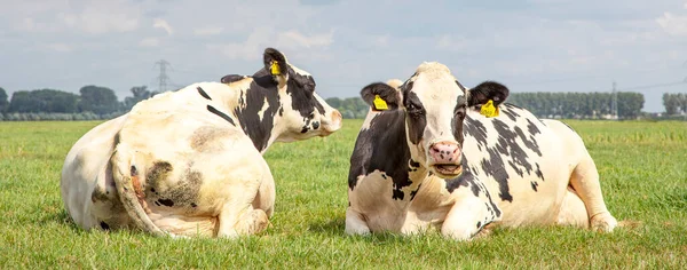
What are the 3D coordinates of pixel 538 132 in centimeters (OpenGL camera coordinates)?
(219, 3, -881)

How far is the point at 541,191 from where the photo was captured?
8195 mm

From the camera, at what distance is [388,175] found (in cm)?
704

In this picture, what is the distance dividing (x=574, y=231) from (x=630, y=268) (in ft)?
6.25

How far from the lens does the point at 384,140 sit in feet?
23.6

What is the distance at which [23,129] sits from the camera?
174 ft

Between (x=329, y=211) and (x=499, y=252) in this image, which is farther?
(x=329, y=211)

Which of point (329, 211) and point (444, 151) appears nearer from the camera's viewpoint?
point (444, 151)

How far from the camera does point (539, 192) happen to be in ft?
26.8

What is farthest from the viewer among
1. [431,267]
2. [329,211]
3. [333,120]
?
[333,120]

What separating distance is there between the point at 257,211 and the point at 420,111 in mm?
2167

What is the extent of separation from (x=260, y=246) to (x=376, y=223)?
1296 millimetres

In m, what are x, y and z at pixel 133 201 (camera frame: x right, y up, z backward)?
(-1.81, -0.58, -6.78)

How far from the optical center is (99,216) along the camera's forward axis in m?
7.16

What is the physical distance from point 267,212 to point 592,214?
362cm

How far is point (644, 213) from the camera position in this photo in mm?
9203

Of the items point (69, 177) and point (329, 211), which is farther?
point (329, 211)

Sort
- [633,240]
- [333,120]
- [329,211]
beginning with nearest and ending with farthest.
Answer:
[633,240]
[329,211]
[333,120]

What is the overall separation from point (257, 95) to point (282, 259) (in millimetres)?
4315

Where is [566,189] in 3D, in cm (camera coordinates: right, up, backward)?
(249, -61, -882)

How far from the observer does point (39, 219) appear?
27.7 ft

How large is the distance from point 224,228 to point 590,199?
13.8 feet

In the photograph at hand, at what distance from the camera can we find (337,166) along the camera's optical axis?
16.1m
